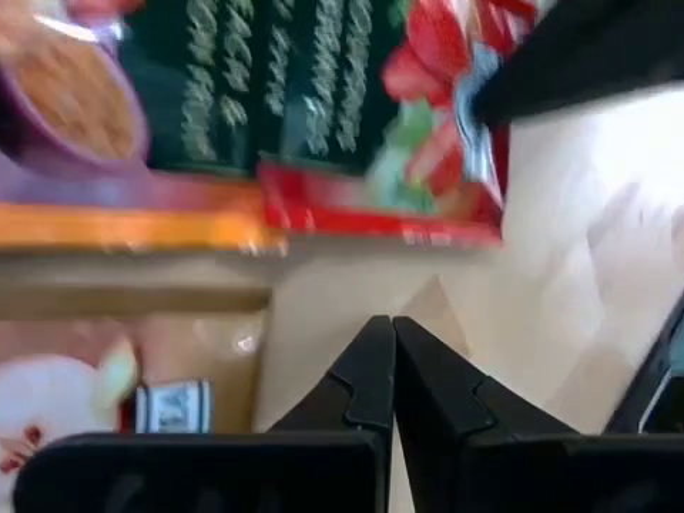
Weighing the point at (x=428, y=478) against the point at (x=506, y=37) for camera distance, the nearer is the point at (x=428, y=478).
Taking depth into account, the point at (x=403, y=366) and the point at (x=506, y=37) are 0.090 m apart.
The point at (x=403, y=366) is at a depth of 0.085 m.
The depth of the point at (x=469, y=386) is 0.069 m.
From the lens, the point at (x=590, y=451) is about 0.034 m away.
Seen from the camera, the point at (x=354, y=386) lies at a depth of 0.070 m.
